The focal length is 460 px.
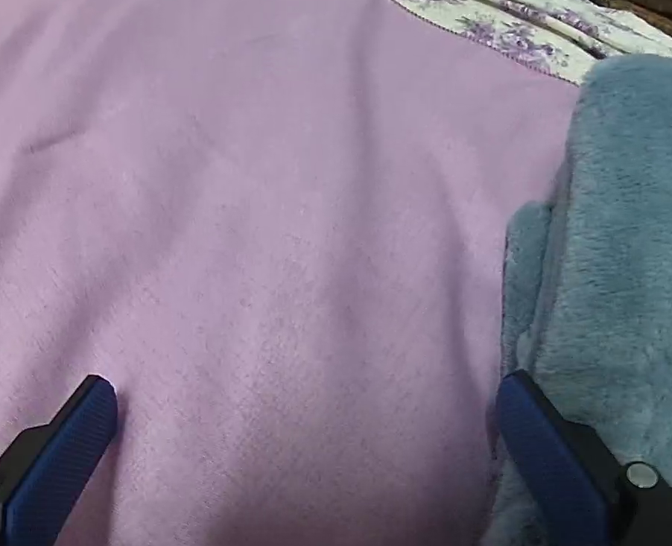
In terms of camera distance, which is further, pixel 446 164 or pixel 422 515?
pixel 446 164

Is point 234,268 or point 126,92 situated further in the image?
point 126,92

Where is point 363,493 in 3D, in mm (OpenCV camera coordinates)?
(8, 57, 109)

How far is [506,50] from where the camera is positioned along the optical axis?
0.267 metres

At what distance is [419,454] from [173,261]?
98 mm

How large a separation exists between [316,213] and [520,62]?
7.80 inches

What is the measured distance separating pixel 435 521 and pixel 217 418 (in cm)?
6.5

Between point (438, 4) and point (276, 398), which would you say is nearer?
point (276, 398)

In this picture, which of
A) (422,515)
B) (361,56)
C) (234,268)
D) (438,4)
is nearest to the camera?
(422,515)

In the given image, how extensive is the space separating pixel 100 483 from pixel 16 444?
0.114 feet

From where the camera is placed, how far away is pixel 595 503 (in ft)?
0.212

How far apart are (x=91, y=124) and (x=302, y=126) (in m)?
0.096

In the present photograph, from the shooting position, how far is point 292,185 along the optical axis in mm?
172

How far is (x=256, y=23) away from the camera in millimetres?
249

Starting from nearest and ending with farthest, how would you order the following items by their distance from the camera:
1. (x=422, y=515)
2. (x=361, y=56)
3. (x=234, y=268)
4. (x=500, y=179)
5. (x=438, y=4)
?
(x=422, y=515) → (x=234, y=268) → (x=500, y=179) → (x=361, y=56) → (x=438, y=4)

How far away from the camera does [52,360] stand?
115 mm

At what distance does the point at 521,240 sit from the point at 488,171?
0.174ft

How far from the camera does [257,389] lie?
12.3cm

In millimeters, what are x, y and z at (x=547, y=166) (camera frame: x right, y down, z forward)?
(104, -51, 203)

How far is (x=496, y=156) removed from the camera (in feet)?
0.664

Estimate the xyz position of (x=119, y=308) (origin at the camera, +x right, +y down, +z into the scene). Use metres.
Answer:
(-0.067, 0.011, 0.132)

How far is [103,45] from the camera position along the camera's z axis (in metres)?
0.223

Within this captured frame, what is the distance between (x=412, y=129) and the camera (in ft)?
0.673
